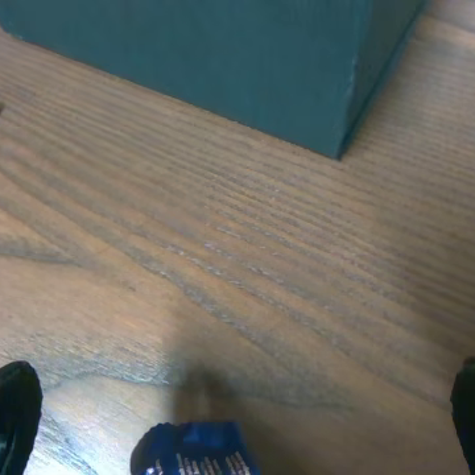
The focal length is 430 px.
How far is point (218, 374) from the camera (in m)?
0.147
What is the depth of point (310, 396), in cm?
14.2
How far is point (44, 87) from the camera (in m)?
0.218
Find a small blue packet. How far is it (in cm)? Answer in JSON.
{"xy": [195, 447], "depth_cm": 11.9}
